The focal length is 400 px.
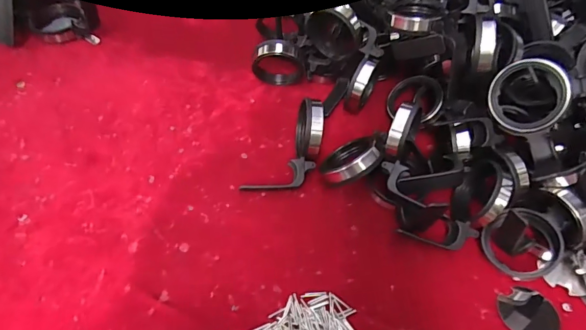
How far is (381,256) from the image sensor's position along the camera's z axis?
0.406 m

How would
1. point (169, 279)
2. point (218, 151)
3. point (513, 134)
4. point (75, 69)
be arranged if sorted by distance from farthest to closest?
point (75, 69) > point (218, 151) > point (513, 134) > point (169, 279)

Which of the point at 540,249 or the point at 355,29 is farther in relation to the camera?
the point at 355,29

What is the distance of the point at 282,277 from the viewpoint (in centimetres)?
39.0

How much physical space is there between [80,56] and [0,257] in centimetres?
29.5

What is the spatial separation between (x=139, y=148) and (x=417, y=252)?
1.095ft

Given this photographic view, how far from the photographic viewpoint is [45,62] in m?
0.540

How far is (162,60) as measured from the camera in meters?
0.560

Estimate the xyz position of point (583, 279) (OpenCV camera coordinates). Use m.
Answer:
(0.290, 0.115, 0.396)

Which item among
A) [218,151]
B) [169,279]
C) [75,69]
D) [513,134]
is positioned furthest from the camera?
[75,69]

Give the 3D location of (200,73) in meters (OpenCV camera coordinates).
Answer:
(-0.128, -0.127, 0.551)

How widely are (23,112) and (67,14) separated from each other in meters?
0.179

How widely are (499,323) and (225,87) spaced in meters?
0.419

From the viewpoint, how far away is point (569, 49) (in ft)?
1.374

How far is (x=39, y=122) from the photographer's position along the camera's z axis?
19.00 inches

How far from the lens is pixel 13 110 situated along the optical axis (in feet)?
1.605

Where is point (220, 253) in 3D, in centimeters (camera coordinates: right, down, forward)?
(-7.3, 8.9, 40.0)

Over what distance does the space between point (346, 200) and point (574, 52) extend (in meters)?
0.286

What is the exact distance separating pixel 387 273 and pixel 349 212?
76 millimetres

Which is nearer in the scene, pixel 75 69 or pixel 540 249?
pixel 540 249

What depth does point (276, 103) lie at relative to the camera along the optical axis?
20.66 inches

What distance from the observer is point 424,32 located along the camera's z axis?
0.462m

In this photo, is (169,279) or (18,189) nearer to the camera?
(169,279)
